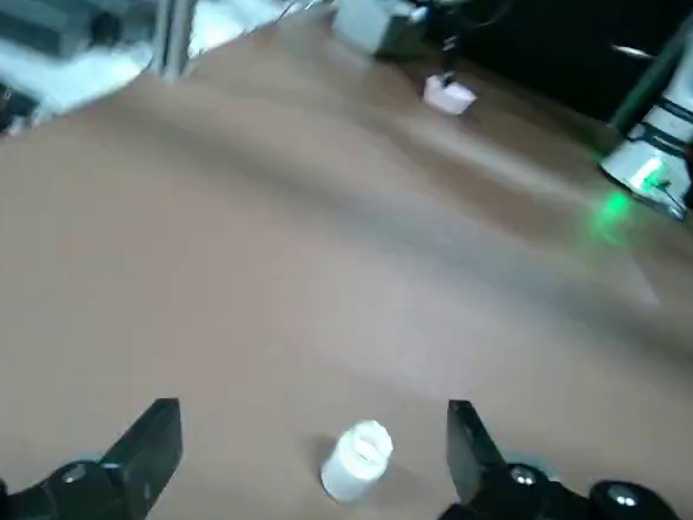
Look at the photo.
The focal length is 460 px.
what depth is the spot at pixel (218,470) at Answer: Approx. 11.5 inches
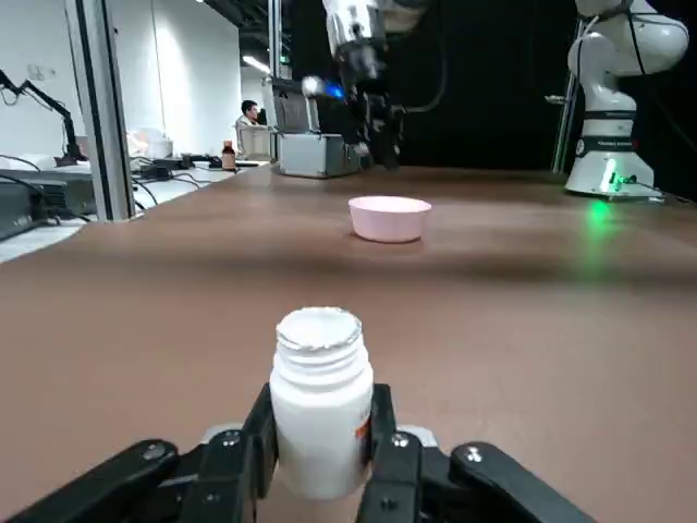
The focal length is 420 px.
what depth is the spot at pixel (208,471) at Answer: Approx. 3.7 inches
